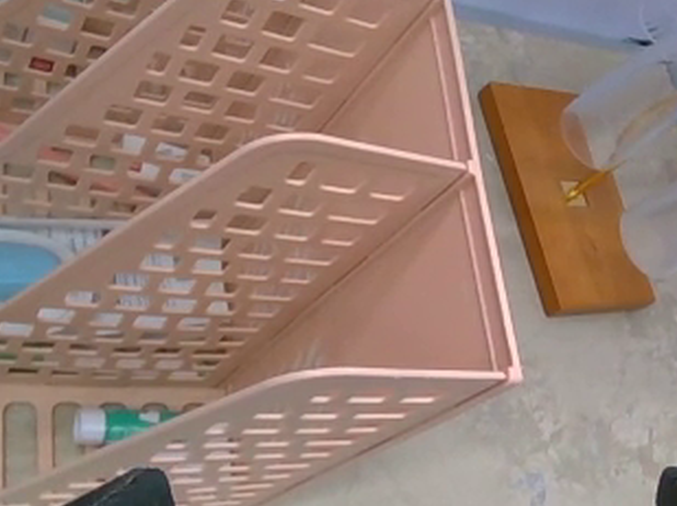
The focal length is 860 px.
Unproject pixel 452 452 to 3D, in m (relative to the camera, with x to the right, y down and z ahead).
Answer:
(0.080, 0.141, 0.589)

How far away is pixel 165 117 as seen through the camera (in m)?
0.416

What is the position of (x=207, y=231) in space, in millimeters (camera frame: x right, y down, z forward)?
(-49, -8, 337)

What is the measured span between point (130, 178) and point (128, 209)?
0.108 feet

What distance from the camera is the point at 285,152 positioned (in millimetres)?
291

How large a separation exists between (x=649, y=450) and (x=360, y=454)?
416mm

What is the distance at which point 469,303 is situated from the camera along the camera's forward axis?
0.307 metres

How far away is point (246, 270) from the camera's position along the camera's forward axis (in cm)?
37.2

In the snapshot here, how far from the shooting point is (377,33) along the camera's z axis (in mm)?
365

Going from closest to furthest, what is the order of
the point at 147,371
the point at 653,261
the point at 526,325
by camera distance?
the point at 147,371 < the point at 526,325 < the point at 653,261

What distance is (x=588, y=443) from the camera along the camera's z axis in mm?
650

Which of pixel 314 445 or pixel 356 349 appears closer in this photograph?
pixel 314 445

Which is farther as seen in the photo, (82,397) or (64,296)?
(82,397)

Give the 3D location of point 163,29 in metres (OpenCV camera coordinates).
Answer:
(-0.067, -0.086, 0.354)

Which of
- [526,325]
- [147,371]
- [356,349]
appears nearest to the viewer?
[356,349]

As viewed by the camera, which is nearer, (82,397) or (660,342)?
(82,397)

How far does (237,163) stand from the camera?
295 mm

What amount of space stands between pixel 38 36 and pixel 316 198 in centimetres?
23.0

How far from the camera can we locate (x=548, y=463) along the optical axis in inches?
24.59

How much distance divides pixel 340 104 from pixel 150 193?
121 mm

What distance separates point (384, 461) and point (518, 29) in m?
0.470

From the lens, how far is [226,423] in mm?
293

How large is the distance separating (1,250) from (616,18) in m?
0.692
